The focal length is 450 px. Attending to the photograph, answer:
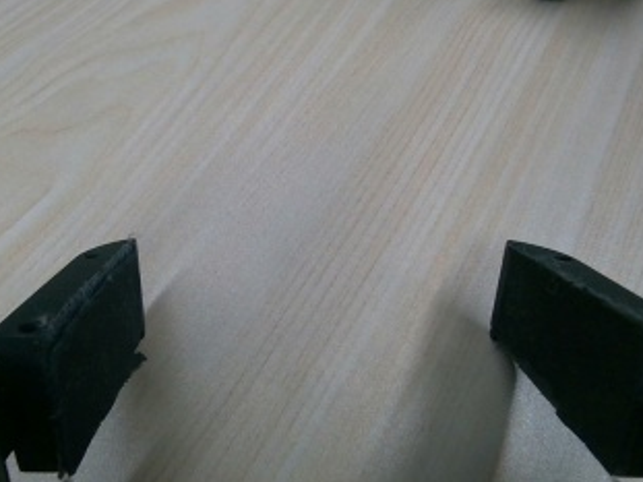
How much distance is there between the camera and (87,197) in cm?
11.4

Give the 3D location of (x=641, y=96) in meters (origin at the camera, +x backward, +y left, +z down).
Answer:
(-0.148, -0.099, -0.045)

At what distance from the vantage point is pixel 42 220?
0.110m

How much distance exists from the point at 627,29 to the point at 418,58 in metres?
0.075

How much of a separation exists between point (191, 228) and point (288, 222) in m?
0.025

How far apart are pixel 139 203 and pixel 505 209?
97 millimetres

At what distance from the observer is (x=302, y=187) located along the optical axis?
4.79 inches

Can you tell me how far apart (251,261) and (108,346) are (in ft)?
0.144

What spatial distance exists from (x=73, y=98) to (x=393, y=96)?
3.87 inches

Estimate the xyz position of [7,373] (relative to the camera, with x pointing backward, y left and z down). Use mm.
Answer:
(-56, 42, 18)

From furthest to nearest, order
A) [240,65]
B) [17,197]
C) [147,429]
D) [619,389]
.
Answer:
[240,65], [17,197], [147,429], [619,389]

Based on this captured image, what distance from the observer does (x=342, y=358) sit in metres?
0.101

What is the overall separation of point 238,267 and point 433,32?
0.107 metres

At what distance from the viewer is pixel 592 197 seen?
0.128m

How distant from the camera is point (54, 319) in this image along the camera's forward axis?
0.059 meters

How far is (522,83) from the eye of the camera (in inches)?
5.76

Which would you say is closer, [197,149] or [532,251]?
[532,251]

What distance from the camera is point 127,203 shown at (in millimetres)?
114

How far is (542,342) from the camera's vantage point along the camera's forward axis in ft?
0.269

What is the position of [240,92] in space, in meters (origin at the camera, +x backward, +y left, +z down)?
(-0.136, 0.025, -0.046)

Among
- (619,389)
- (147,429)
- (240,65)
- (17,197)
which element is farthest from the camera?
(240,65)

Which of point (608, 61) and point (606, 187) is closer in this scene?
point (606, 187)
